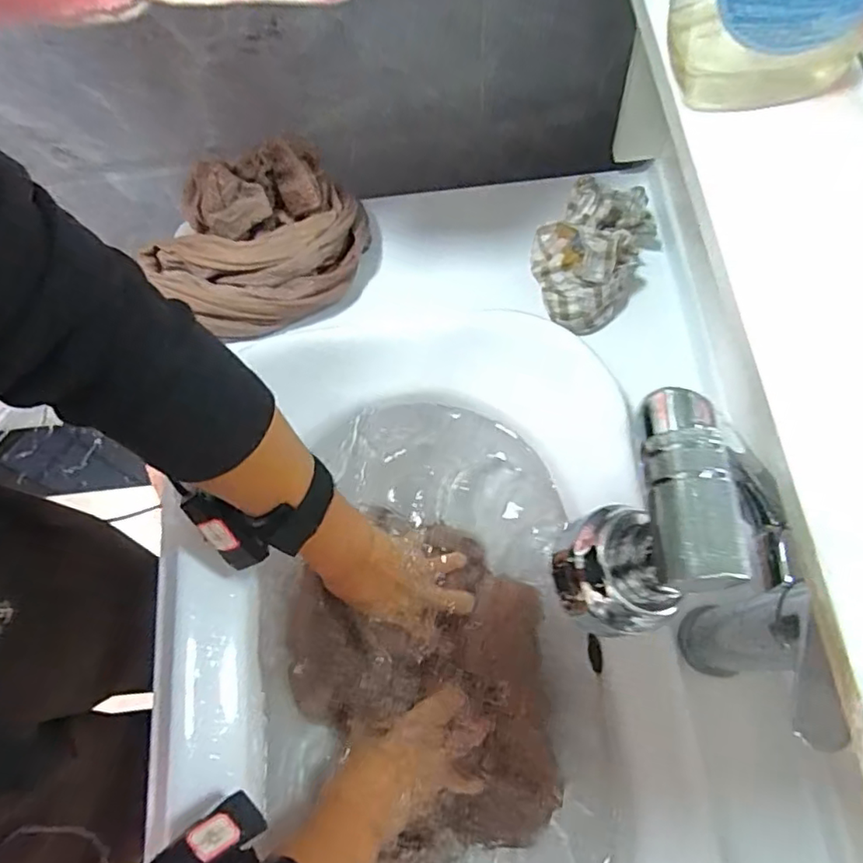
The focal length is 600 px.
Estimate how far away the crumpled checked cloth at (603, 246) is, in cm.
52.1
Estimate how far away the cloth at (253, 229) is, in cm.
52.3
